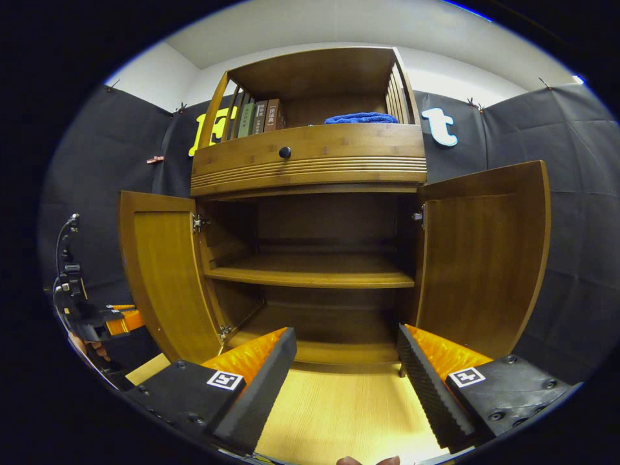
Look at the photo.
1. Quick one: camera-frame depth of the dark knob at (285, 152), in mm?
377
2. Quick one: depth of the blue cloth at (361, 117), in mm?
456
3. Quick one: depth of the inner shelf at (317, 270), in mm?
541
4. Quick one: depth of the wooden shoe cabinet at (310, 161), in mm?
387
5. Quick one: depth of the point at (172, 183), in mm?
859
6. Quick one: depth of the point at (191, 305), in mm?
408
